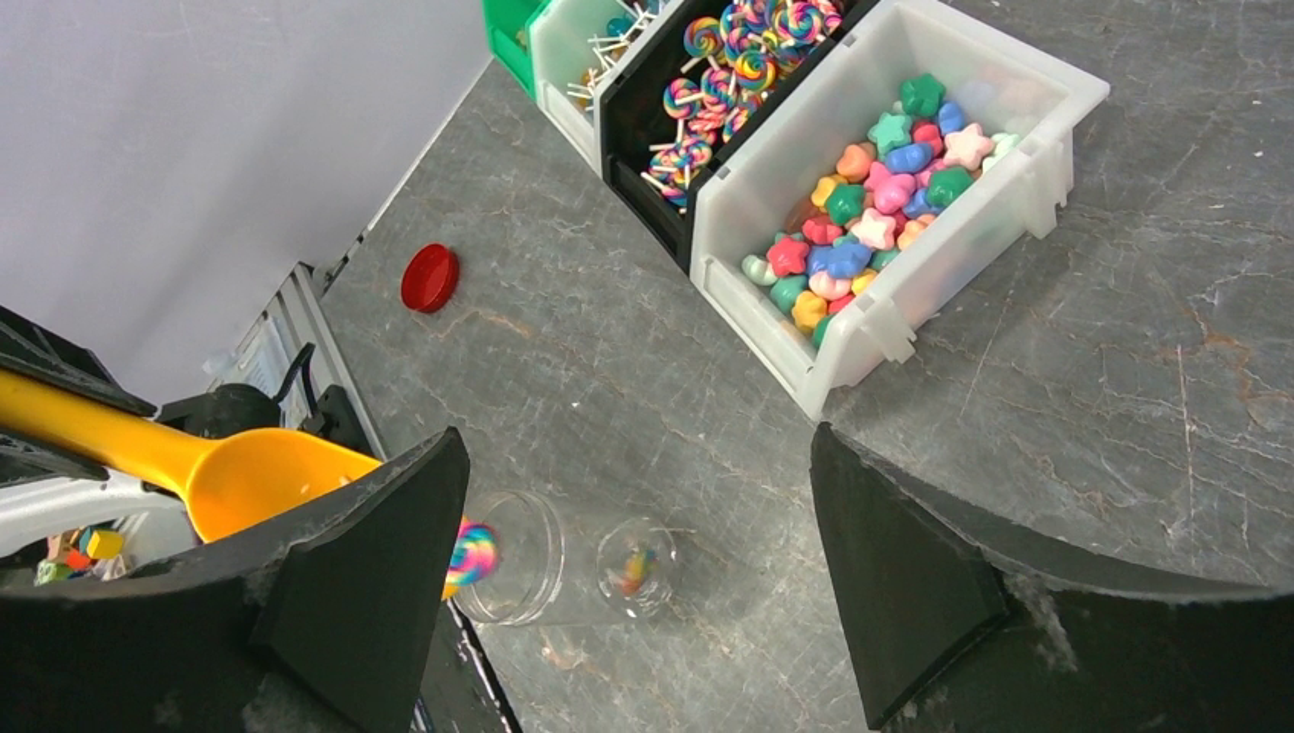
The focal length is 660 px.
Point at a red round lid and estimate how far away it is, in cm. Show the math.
Pixel: (431, 277)
Opposite edges: (415, 310), (446, 247)
Span in the image = sqrt((446 - 415)**2 + (310 - 247)**2) = 70 px
True span ~ 6.3 cm
Depth = focal length * true span / span in the image = 660 * 6.3 / 70 = 59.4 cm
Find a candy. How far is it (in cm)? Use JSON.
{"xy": [638, 568], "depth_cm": 35.9}
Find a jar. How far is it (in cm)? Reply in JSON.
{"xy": [542, 556], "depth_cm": 29.7}
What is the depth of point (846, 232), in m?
0.373
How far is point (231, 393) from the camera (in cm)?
48.1
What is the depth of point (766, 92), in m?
0.390
